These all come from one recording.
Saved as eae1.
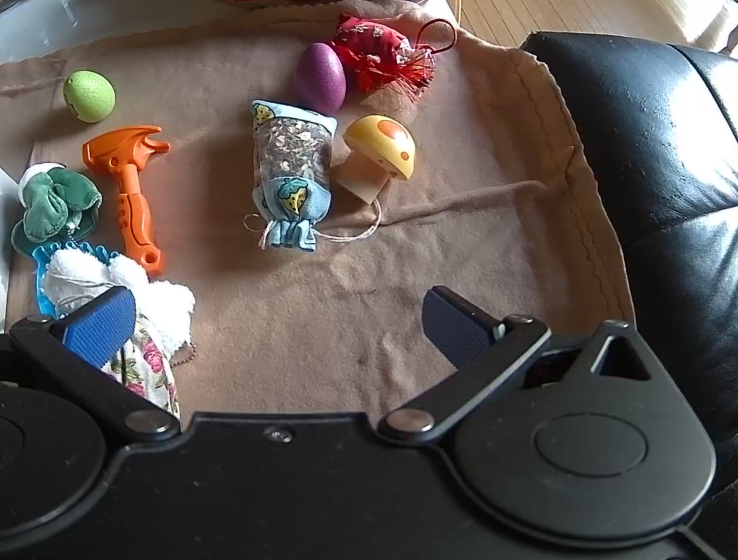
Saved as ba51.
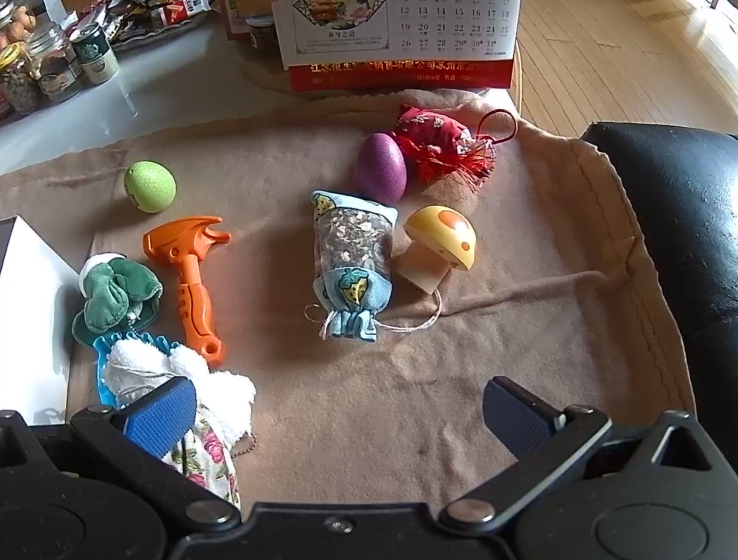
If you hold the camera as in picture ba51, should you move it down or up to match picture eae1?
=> down
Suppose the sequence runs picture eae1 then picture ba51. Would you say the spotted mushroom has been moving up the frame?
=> no
